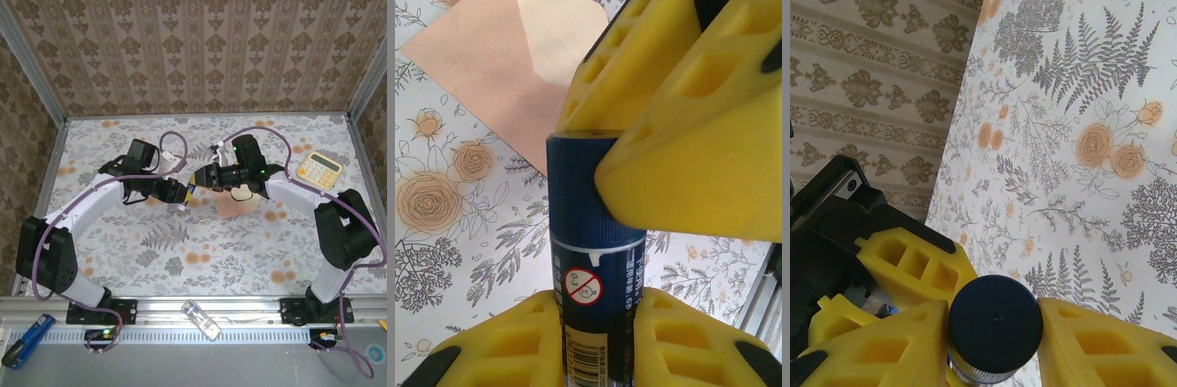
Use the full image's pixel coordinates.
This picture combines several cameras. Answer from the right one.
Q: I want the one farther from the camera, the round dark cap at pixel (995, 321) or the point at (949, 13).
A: the point at (949, 13)
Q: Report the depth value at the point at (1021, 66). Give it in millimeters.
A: 402 mm
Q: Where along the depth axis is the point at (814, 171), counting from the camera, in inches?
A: 23.8 in
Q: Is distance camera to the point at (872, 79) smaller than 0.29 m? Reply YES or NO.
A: NO
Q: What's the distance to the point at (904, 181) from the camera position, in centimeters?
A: 68.8 cm
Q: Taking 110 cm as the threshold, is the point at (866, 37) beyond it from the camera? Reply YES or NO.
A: NO
